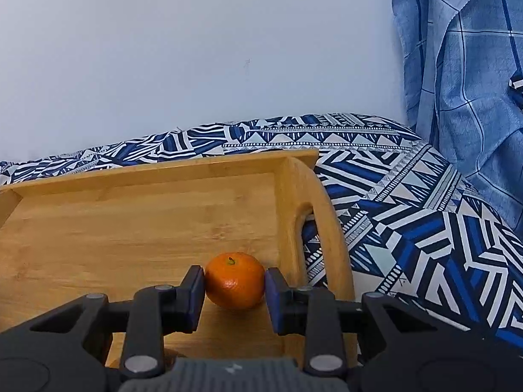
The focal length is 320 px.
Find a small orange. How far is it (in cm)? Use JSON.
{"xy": [234, 280], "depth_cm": 14.5}
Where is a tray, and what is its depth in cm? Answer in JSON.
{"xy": [120, 232], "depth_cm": 24.9}
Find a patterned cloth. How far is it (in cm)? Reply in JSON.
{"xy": [429, 232], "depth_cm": 22.2}
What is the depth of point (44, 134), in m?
0.478
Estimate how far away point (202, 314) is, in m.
0.179
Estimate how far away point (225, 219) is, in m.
0.246
